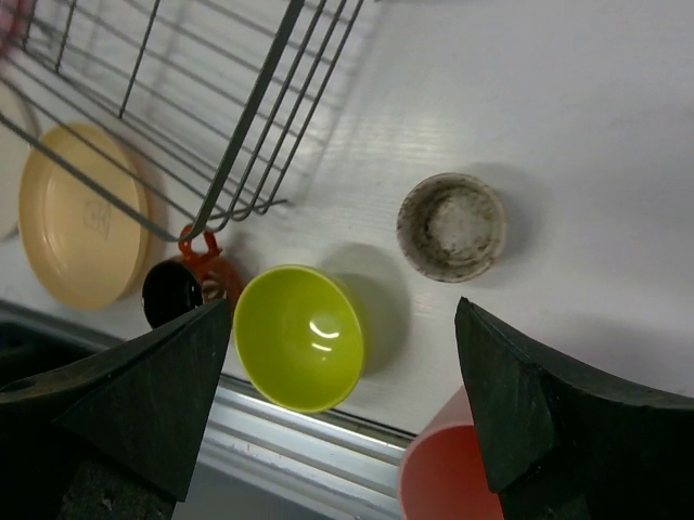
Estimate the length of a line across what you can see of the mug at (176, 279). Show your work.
Actual span ~ 7.9 cm
Edges: (143, 286), (235, 268)
Apparent span = sqrt((235 - 143)**2 + (286 - 268)**2) = 94 px
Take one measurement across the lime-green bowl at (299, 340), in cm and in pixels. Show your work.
Actual span ~ 11.0 cm
Edges: (299, 265), (299, 411)
Apparent span = 411 - 265 = 146 px
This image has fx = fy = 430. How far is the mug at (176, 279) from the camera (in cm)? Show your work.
Distance from the camera = focal length * actual span / apparent span = 430 * 7.9 / 94 = 36.1 cm
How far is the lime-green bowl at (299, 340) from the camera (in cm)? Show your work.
Distance from the camera = focal length * actual span / apparent span = 430 * 11.0 / 146 = 32.4 cm
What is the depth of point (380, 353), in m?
0.351
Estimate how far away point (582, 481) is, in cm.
6.5
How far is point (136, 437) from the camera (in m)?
0.087
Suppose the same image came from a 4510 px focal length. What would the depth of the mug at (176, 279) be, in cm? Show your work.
Distance from the camera = focal length * actual span / apparent span = 4510 * 7.9 / 94 = 379.0 cm
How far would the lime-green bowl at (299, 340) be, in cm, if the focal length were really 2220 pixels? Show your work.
Distance from the camera = focal length * actual span / apparent span = 2220 * 11.0 / 146 = 167.3 cm
